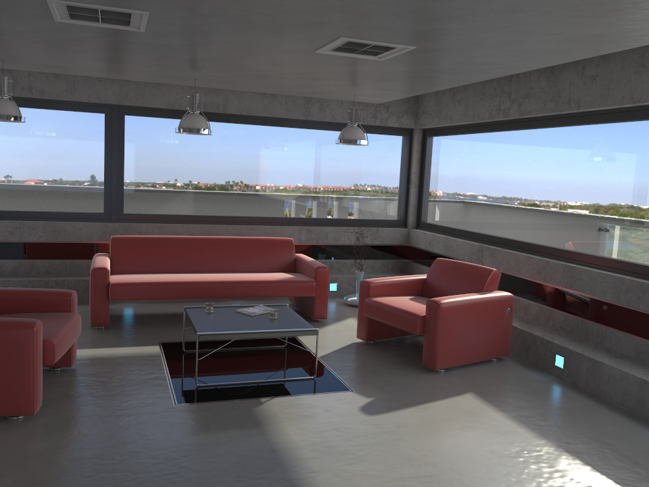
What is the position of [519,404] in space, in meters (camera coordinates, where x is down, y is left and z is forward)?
(1.27, -1.54, 4.76)

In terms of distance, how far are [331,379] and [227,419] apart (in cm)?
117

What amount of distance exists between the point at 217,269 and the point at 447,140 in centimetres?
368

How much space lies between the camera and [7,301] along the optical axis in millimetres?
4787

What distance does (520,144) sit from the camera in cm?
690

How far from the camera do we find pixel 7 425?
3.90m

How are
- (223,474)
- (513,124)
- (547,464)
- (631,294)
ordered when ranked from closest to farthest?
(223,474)
(547,464)
(631,294)
(513,124)

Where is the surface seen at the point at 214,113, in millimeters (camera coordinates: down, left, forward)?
(-1732, 1462, 7956)

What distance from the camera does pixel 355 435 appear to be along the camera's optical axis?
404 cm

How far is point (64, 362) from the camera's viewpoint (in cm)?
492

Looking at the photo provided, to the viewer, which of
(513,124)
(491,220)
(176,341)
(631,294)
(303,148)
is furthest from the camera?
(303,148)

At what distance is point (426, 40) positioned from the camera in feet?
12.9

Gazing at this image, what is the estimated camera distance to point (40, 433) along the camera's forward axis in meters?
3.82

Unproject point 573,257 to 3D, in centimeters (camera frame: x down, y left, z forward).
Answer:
(14, -250, 603)

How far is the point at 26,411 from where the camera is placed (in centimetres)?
396

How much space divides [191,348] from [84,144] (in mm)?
3374

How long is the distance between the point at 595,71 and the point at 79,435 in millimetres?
5277

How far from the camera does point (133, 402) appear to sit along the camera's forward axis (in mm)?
4399

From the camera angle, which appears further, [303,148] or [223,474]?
[303,148]

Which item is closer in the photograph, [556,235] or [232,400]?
[232,400]

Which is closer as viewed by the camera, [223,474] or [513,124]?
[223,474]

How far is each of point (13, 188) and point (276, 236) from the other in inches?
133

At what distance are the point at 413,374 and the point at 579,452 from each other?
5.42ft
